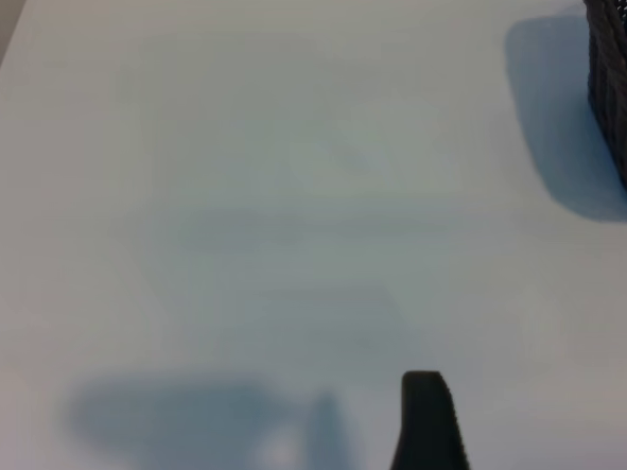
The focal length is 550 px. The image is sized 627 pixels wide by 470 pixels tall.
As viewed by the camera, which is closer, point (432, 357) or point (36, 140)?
point (432, 357)

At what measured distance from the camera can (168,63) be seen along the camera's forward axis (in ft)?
1.266

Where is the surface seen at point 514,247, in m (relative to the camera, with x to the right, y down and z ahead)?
(0.108, 0.007, 0.295)

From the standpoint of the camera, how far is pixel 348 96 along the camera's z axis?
36.3 centimetres

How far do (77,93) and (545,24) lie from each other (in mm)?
332

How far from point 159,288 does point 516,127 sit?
0.234 m

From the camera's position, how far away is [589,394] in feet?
0.827

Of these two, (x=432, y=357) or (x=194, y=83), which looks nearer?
(x=432, y=357)

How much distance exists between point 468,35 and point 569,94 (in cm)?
8.4

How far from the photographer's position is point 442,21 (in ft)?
1.316

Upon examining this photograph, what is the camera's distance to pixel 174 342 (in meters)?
0.276

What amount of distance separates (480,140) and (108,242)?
0.228m

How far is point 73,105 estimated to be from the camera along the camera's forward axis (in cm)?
36.6

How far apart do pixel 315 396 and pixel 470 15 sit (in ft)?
0.990

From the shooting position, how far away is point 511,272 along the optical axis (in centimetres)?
28.7

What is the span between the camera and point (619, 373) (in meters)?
0.256

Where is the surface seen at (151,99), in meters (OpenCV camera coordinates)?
(-0.109, -0.091, 0.368)

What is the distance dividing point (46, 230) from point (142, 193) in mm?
56

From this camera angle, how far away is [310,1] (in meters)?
0.421

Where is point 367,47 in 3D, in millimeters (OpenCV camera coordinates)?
(39, -134, 389)
